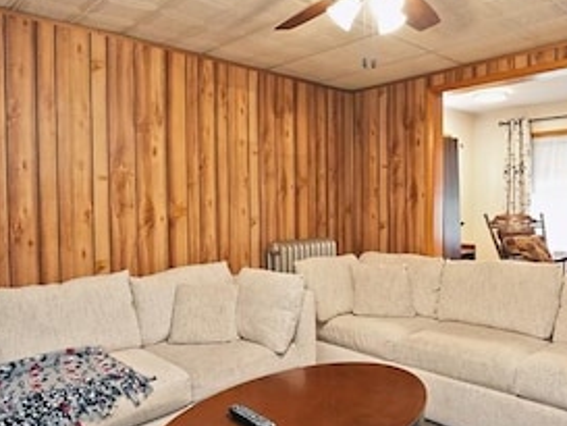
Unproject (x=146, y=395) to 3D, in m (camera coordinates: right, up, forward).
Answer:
(-0.64, -0.85, 2.28)

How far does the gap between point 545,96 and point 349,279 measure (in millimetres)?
3971

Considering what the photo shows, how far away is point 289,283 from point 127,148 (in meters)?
1.49

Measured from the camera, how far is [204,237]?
12.9 feet

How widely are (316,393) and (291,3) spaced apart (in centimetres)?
208

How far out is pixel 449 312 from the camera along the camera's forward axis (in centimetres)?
339

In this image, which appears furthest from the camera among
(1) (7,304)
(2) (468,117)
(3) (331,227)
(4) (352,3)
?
(2) (468,117)

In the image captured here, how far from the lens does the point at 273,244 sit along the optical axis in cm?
439

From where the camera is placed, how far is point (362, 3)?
6.84 ft

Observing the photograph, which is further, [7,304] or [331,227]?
[331,227]

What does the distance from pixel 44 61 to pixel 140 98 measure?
65 cm

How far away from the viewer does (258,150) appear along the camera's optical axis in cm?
427

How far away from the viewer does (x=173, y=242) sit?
3.73 meters

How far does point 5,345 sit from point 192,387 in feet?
3.26

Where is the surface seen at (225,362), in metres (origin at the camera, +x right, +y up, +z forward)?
(-0.32, -0.83, 2.72)

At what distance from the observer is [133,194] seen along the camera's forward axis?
3.50m

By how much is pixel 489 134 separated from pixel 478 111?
372mm

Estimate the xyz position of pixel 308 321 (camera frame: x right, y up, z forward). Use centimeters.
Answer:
(16, -70, 315)

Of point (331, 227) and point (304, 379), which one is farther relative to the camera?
point (331, 227)

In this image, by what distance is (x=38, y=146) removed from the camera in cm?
305

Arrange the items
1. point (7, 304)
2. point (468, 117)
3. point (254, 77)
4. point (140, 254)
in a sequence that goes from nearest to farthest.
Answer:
1. point (7, 304)
2. point (140, 254)
3. point (254, 77)
4. point (468, 117)

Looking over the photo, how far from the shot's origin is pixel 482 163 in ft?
23.1

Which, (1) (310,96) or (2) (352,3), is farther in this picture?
(1) (310,96)
